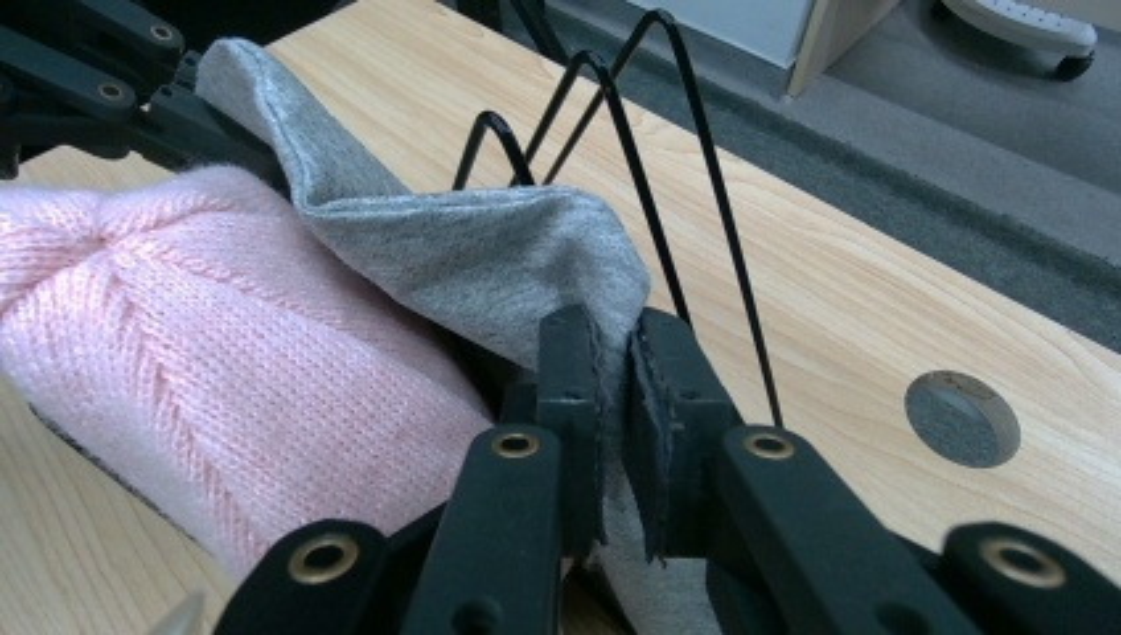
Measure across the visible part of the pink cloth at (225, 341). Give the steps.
Physical size ≈ 4.1 cm
Opposite edges: (117, 472), (312, 238)
Apparent size = √((312 - 117)² + (472 - 238)²) = 305 px
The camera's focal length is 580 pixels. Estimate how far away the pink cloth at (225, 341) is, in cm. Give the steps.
Depth = focal length × physical size / apparent size = 580 × 4.1 / 305 = 7.8 cm
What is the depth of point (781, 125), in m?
1.274
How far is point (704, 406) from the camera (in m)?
0.076
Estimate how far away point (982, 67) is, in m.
1.352
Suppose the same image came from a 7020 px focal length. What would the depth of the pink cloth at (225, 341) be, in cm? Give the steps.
Depth = focal length × physical size / apparent size = 7020 × 4.1 / 305 = 94.4 cm
